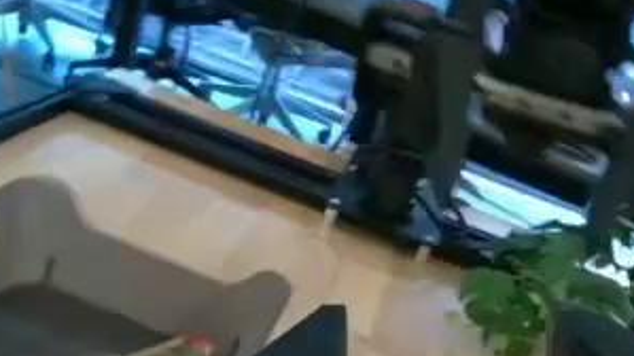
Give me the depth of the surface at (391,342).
About 56.9 centimetres.

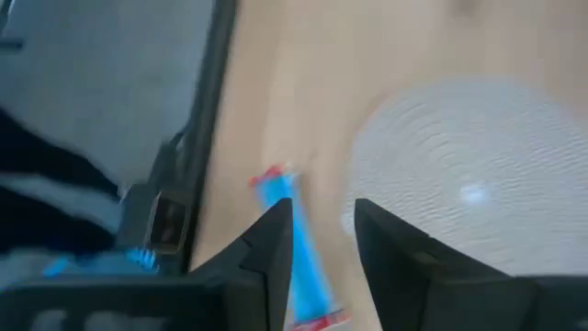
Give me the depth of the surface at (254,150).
About 26.3 centimetres.

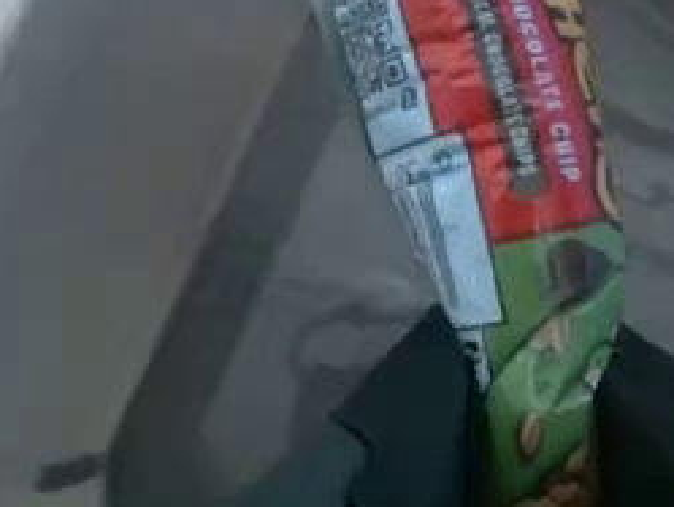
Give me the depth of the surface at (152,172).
About 20.8 centimetres.

